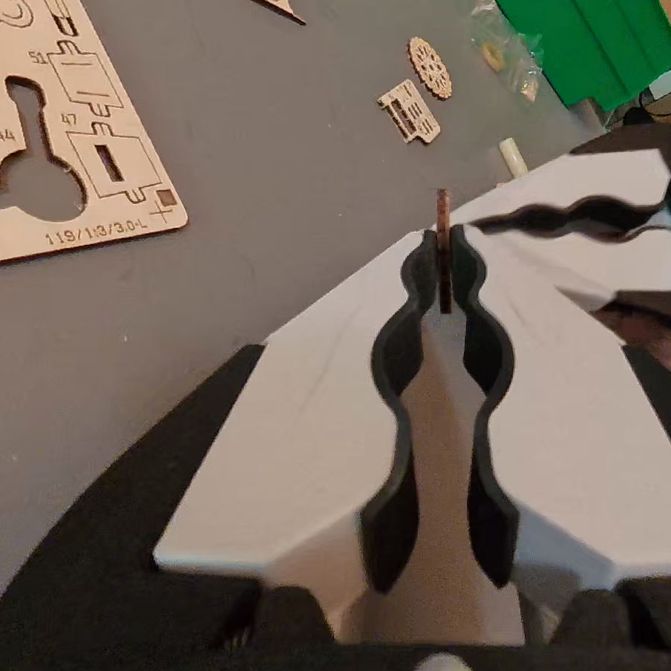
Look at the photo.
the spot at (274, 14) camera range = 21.5 cm
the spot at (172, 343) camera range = 14.7 cm
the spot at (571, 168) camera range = 20.6 cm
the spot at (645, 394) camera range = 8.0 cm
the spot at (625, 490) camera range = 6.8 cm
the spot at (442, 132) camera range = 28.3 cm
